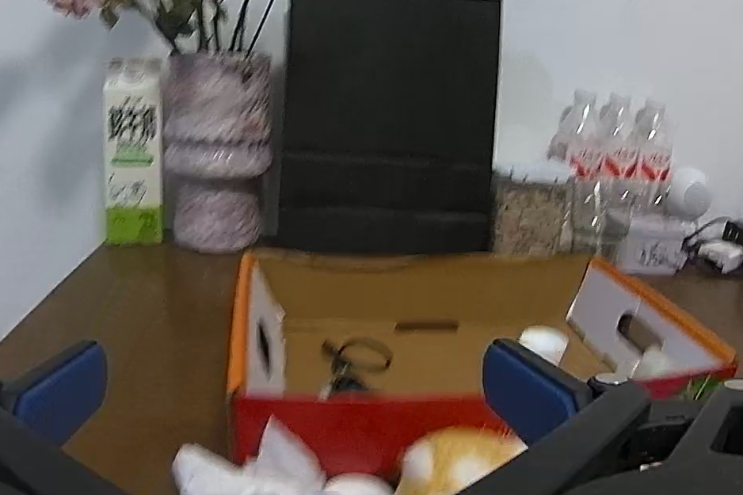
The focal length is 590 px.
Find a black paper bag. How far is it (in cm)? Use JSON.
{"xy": [392, 119], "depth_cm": 68.5}
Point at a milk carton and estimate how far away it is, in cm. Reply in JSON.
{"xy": [135, 150], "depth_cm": 71.6}
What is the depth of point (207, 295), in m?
0.591
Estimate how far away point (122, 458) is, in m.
0.330
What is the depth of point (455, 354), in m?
0.478
